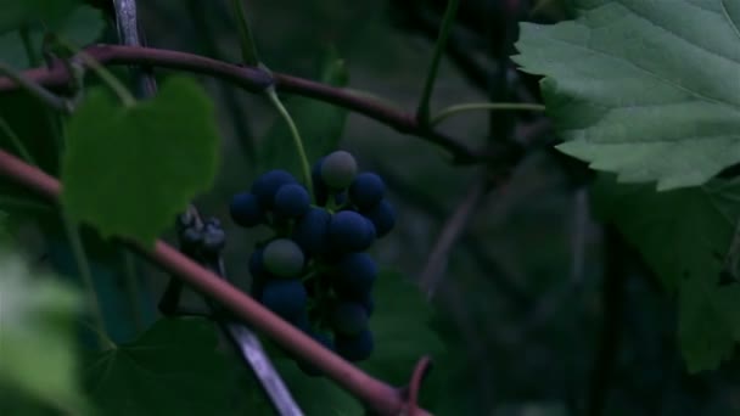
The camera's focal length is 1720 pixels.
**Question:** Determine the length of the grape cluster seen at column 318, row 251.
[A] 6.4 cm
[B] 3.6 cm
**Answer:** A

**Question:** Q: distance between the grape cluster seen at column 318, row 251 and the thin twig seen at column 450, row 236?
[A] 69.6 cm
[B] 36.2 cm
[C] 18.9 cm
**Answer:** C

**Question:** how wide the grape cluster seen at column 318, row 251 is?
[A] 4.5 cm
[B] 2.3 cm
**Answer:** A

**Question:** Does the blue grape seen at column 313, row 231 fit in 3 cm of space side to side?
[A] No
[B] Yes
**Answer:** B

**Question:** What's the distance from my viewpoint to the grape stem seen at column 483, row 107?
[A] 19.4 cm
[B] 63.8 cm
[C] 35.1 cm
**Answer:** B

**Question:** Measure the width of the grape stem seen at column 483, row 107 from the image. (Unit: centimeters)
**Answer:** 0.3 cm.

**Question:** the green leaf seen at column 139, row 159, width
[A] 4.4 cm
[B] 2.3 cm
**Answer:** A

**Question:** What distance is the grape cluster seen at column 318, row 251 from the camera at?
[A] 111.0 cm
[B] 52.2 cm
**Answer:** B

